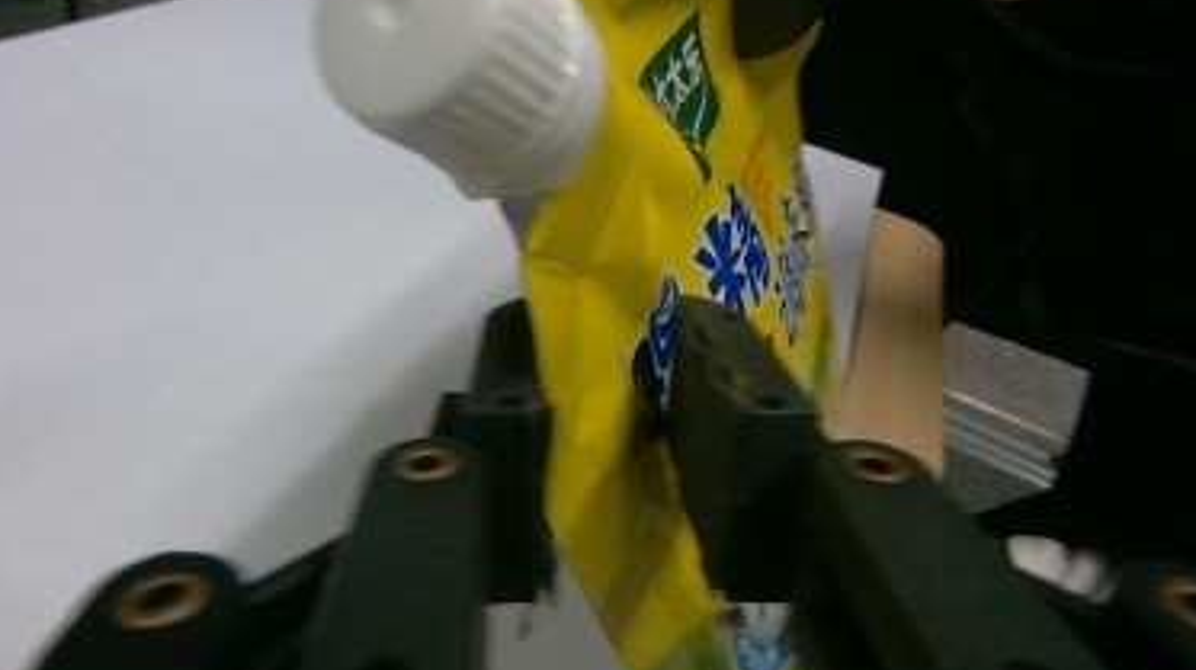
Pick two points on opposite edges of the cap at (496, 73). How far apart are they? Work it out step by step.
Real size ~ 3.5 cm
Edge pixels: (322, 73), (604, 73)
Apparent size = 604 - 322 = 282 px
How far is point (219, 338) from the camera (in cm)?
25.8
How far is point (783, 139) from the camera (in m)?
0.162
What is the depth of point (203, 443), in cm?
22.2
